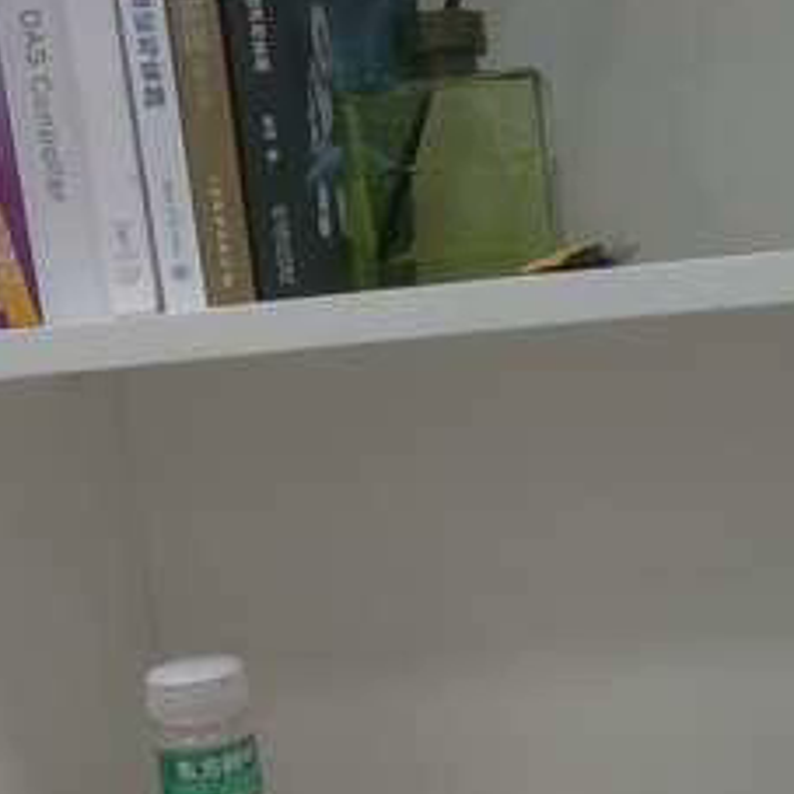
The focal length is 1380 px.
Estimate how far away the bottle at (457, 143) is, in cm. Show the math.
True span: about 8.8 cm
Opposite edges: (348, 155), (546, 135)
Span in the image = sqrt((546 - 348)^2 + (155 - 135)^2) = 199 px
Distance from the camera = focal length * true span / span in the image = 1380 * 8.8 / 199 = 61.0 cm
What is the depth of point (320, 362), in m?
0.742
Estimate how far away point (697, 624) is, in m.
0.759
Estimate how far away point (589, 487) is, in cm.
74.8
